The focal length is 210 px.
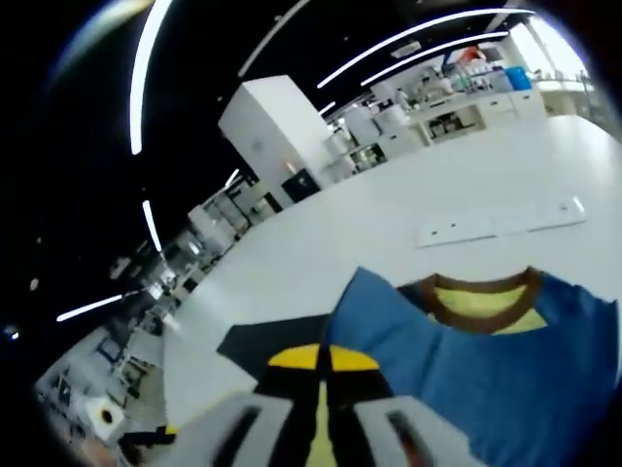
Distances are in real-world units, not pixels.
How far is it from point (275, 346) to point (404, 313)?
0.228 m

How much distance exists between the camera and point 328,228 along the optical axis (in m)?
0.588

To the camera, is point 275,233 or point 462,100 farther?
point 462,100

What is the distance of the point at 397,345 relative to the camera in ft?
0.515

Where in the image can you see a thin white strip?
(501, 226)

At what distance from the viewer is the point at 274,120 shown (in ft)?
7.509

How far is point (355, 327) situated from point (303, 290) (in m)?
0.250

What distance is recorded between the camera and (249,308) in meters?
0.486

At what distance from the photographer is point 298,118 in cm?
255.7

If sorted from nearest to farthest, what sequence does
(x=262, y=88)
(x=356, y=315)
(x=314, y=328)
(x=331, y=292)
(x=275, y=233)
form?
(x=356, y=315) → (x=314, y=328) → (x=331, y=292) → (x=275, y=233) → (x=262, y=88)

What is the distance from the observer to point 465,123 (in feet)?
9.075

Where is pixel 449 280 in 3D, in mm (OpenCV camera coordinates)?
(153, 37, 206)

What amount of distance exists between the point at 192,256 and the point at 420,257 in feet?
21.193

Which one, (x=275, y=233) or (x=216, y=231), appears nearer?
(x=275, y=233)

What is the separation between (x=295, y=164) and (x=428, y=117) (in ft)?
5.949

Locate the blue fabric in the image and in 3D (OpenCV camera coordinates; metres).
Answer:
[466,370], at (0.120, 0.099, 0.113)

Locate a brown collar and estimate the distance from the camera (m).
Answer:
(481, 295), 0.162 m

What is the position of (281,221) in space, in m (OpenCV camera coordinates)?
(-0.217, -0.155, 1.111)

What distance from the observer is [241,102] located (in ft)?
7.410

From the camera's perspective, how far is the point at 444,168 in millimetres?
435
